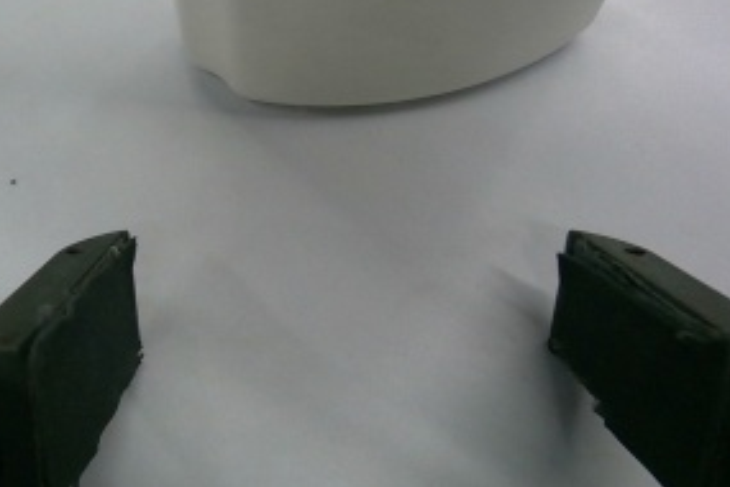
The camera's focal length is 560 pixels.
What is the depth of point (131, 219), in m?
0.115
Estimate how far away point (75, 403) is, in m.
0.068
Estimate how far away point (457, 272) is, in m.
0.110
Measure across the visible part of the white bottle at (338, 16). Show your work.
Physical span ≈ 9.5 cm
Edges: (180, 16), (595, 16)
Apparent span = 595 - 180 = 415 px
